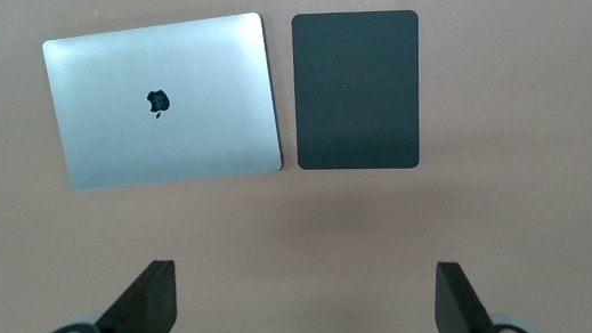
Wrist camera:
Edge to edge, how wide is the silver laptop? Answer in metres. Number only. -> 0.209
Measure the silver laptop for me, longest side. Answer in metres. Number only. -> 0.307
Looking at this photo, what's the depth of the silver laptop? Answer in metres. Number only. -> 0.596
